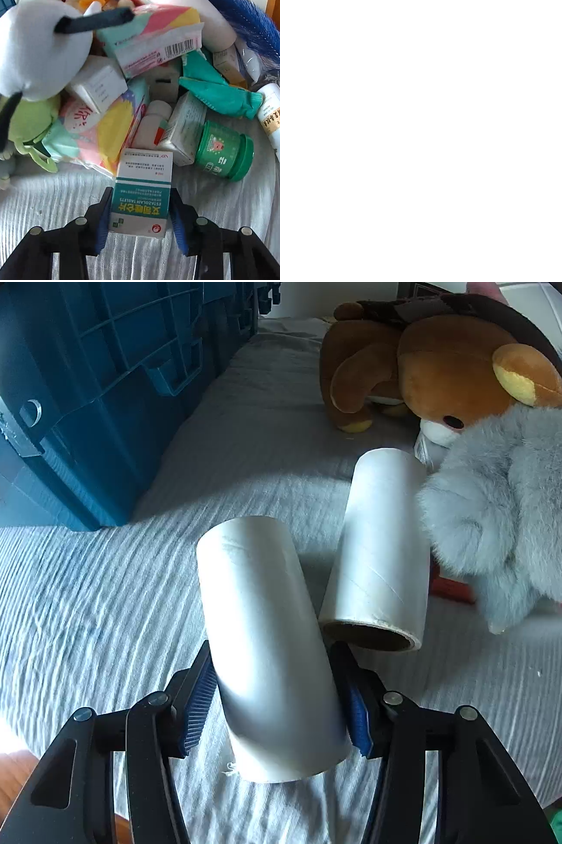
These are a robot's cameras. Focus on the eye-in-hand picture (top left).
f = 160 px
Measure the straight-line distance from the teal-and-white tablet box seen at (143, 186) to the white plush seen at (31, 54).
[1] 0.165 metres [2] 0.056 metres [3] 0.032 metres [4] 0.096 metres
[4]

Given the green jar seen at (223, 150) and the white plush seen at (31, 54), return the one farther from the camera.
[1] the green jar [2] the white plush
[1]

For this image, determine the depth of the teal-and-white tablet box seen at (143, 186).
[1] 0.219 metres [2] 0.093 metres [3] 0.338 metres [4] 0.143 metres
[2]

